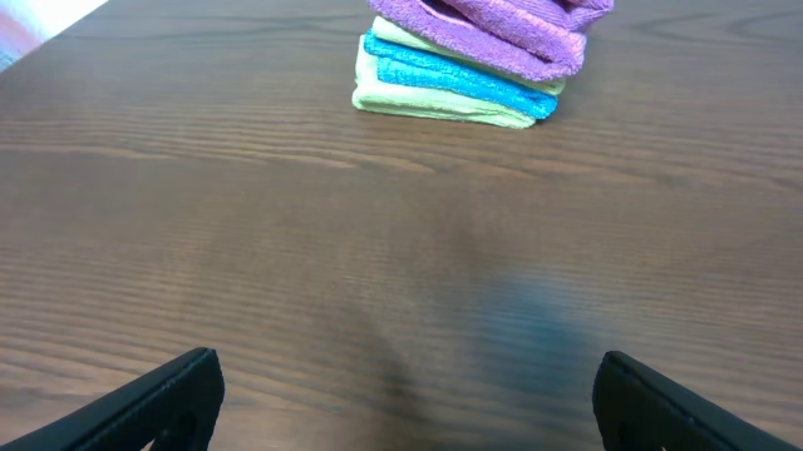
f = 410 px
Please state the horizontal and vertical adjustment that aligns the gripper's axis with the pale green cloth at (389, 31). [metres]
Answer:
0.011 m to the left; 0.069 m up
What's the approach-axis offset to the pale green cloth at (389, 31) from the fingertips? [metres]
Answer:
0.266 m
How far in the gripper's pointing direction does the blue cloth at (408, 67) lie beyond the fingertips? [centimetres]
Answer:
27.4 cm
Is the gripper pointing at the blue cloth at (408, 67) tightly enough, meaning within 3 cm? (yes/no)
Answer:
No
